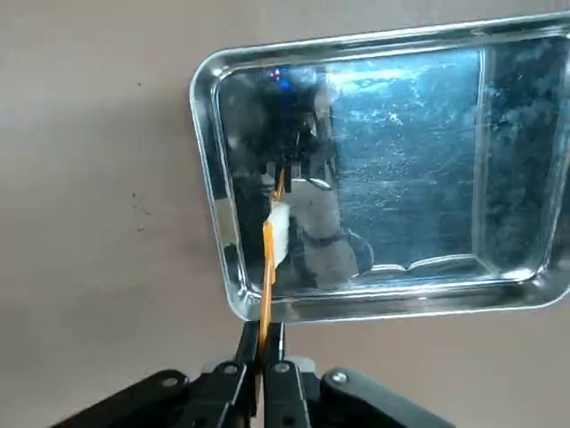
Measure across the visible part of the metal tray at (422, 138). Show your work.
True span ≈ 20.8 cm
Opposite edges: (377, 33), (407, 314)
Span in pixels = √((407 − 377)² + (314 − 33)²) = 283 px
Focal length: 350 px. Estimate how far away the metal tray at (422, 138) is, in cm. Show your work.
Depth = focal length × true span / span in pixels = 350 × 20.8 / 283 = 25.7 cm
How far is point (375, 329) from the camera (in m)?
0.306
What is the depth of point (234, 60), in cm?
21.3
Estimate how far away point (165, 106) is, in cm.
23.6
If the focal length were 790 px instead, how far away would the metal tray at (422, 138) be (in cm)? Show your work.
Depth = focal length × true span / span in pixels = 790 × 20.8 / 283 = 58.1 cm
